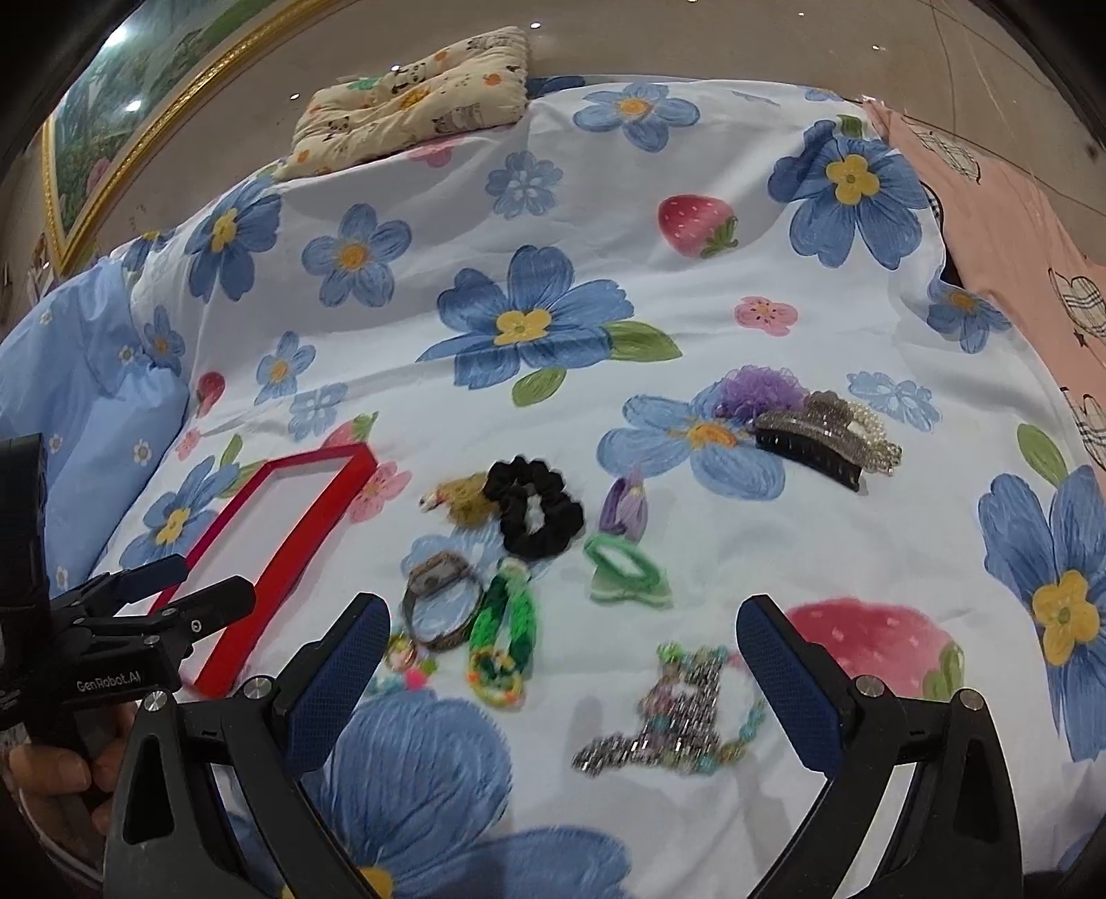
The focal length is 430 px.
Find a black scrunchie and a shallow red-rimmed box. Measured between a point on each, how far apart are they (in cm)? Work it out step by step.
Black scrunchie: at (509, 485), depth ~ 30.5 cm
Shallow red-rimmed box: at (301, 544), depth ~ 30.6 cm
Difference in the image plane ~ 18.7 cm
Depth difference = 30.6 - 30.5 = 0.1 cm
Straight-line distance = sqrt(difference in the image plane**2 + depth difference**2) = sqrt(18.7**2 + 0.1**2) = 18.7 cm
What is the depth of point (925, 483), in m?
0.234
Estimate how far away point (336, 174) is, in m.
0.464
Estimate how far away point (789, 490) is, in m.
0.251
